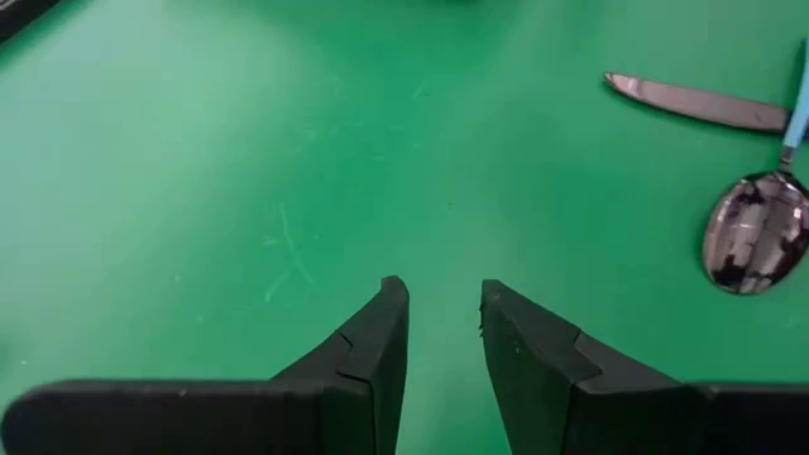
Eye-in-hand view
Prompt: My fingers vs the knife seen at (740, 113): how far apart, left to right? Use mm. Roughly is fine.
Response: right: 155mm

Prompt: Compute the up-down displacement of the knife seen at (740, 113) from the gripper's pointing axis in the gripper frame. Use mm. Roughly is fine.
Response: up: 43mm

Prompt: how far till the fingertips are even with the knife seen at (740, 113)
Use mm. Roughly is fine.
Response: 115mm

